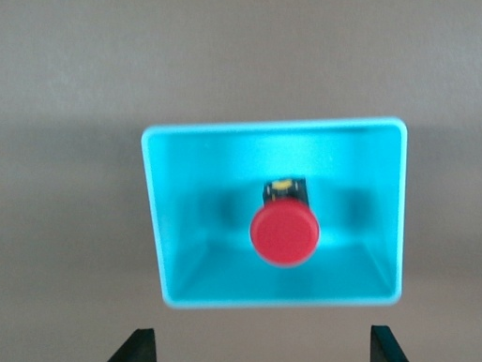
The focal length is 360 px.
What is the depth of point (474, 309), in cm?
29.6
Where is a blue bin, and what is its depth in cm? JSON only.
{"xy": [208, 171], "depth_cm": 27.2}
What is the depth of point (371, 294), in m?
0.23
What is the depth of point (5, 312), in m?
0.31
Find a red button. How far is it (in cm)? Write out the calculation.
Pixel: (283, 231)
Endpoints: (250, 232), (318, 232)
Size in the image = 318 - 250 = 68 px
True size: about 3.7 cm
Depth = focal length * true size / size in the image = 360 * 3.7 / 68 = 19.6 cm
